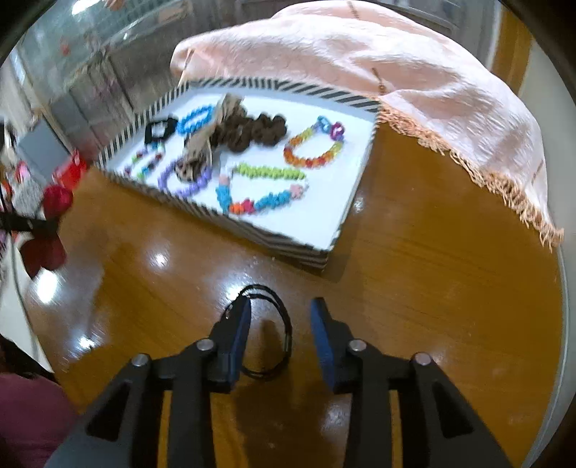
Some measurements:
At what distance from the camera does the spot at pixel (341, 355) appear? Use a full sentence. The spot at pixel (341, 355) has a depth from the camera of 2.9 inches.
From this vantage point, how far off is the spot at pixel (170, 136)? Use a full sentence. The camera sees the spot at pixel (170, 136) at a depth of 10.4 inches.
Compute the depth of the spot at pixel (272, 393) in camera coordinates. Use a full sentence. The estimated depth of the spot at pixel (272, 393) from the camera is 4.9 inches.
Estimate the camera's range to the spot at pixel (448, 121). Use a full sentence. Seen from the camera, the spot at pixel (448, 121) lies at a depth of 8.3 inches.
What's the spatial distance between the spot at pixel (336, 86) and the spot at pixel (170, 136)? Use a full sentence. The straight-line distance between the spot at pixel (336, 86) and the spot at pixel (170, 136) is 10.9 inches.
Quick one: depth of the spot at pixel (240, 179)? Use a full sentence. The spot at pixel (240, 179) has a depth from the camera of 8.3 inches.
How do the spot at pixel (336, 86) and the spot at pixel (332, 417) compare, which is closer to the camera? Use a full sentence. Of the spot at pixel (336, 86) and the spot at pixel (332, 417), the camera is closer to the spot at pixel (332, 417).
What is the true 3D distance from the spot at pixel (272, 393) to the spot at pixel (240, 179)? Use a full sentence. In the real scene, the spot at pixel (272, 393) and the spot at pixel (240, 179) are separated by 7.5 inches, point to point.
